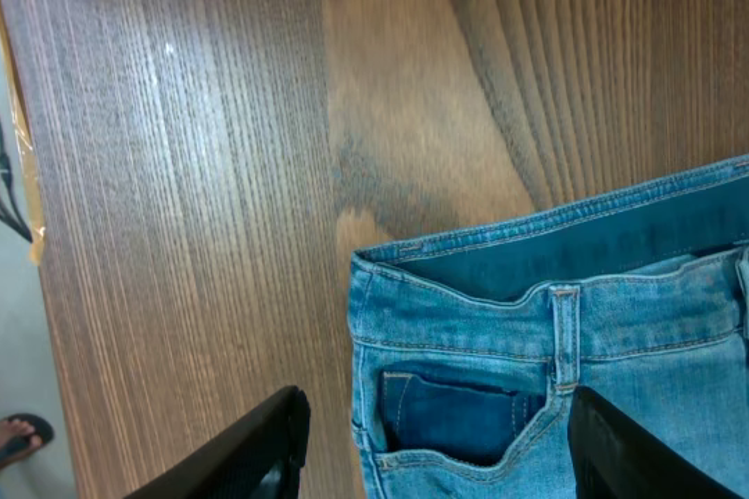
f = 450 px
(1) Tell me if the tool tip is pointed at the waistband at column 454, row 289 with no more than 20 mm of miss. True or false?
Solution: false
(2) Guess how far the denim at column 595, row 293 is from the lens. In mm, please.
Solution: approx. 206 mm
(3) Teleop check — nudging the hand 50 mm forward, would it still be short of the waistband at column 454, row 289? True or false?
Solution: true
(4) what sideways move puts the gripper in line with the denim at column 595, row 293 (mm)?
Solution: right by 72 mm
